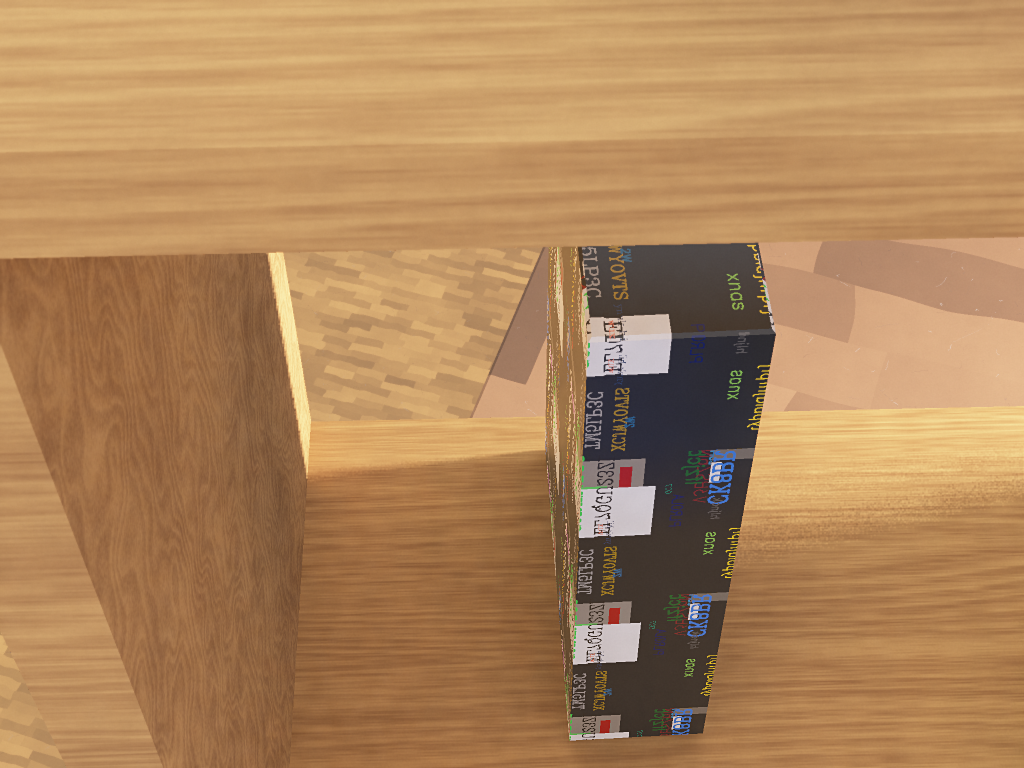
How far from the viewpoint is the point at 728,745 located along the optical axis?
0.48 metres

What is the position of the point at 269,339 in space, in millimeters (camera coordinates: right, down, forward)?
(-65, -12, 458)

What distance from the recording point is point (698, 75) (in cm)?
19.1

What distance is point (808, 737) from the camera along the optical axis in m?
0.48

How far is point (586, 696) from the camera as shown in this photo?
464 mm

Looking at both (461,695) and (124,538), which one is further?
(461,695)

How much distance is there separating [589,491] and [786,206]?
19.8cm

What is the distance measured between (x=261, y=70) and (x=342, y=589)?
0.34 m

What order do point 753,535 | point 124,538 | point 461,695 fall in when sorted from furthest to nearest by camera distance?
1. point 753,535
2. point 461,695
3. point 124,538

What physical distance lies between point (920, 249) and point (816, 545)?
56.3 cm

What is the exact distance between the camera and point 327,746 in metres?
0.48

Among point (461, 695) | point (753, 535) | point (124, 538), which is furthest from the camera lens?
point (753, 535)

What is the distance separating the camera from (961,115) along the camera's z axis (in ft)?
0.61

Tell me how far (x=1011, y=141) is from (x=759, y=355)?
6.49 inches

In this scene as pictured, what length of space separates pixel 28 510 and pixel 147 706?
65mm

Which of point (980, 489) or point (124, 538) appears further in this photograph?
point (980, 489)

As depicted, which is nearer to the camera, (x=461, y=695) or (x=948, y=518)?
(x=461, y=695)

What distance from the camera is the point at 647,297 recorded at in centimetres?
34.9

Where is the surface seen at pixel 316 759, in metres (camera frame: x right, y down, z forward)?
(-0.055, 0.106, 0.482)

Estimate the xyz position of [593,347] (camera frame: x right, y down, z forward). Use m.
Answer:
(0.016, -0.007, 0.344)

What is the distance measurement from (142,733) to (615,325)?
12.3 cm

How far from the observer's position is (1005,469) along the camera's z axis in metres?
0.54

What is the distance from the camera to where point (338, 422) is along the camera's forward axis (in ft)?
1.82
